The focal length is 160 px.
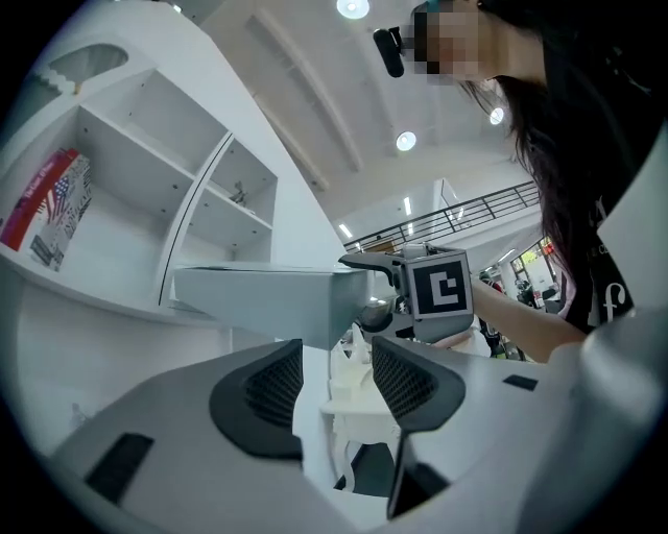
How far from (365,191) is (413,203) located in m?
1.89

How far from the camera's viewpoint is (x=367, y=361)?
147.3 centimetres

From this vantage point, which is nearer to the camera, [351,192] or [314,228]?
[314,228]

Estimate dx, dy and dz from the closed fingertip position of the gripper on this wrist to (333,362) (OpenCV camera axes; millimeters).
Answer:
(-24, 632, 889)

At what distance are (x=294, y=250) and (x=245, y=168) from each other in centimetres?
60.7

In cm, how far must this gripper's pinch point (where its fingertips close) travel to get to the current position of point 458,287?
10.5

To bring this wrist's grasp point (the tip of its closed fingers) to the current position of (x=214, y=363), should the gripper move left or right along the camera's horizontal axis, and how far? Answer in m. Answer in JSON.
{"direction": "left", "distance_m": 0.060}

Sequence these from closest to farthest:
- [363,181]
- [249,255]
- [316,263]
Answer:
[249,255], [316,263], [363,181]

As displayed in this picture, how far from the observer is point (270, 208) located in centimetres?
59.3

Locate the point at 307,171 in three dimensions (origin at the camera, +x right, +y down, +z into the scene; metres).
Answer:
(-0.923, -3.029, 4.656)

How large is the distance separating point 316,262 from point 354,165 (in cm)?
496.3

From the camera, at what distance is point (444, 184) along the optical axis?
4359 mm

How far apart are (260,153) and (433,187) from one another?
18.680 feet

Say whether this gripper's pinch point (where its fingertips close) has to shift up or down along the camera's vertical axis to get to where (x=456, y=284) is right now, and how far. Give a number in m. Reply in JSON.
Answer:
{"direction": "up", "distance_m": 0.036}

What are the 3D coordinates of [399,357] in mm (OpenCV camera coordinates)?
(31, 46, 68)

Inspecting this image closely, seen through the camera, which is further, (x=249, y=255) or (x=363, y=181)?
(x=363, y=181)

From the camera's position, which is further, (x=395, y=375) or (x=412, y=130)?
(x=412, y=130)

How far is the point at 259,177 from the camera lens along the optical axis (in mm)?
635

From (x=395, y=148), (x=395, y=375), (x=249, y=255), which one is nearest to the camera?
(x=395, y=375)

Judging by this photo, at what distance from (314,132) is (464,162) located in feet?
15.80

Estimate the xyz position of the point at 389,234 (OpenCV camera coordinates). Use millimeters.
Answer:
(1658, -937, 4662)

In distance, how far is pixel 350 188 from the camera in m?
5.27

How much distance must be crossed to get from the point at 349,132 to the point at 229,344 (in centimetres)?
529.9

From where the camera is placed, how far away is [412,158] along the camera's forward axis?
14.532ft

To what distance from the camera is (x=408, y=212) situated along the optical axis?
5.66 m

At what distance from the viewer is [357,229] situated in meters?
6.11

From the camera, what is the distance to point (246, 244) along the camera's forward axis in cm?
57.7
